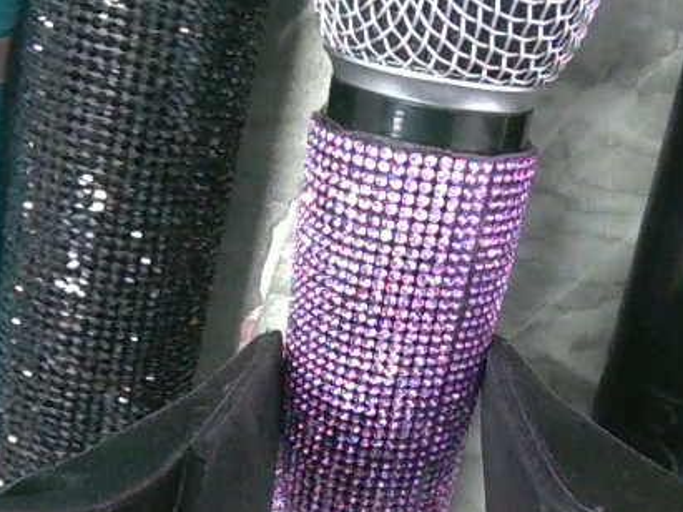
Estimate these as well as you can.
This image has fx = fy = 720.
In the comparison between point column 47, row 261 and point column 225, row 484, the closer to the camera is point column 225, row 484.
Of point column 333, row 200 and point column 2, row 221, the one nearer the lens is point column 333, row 200.
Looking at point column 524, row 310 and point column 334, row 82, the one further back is point column 524, row 310.
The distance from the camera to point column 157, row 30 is 120 millimeters.
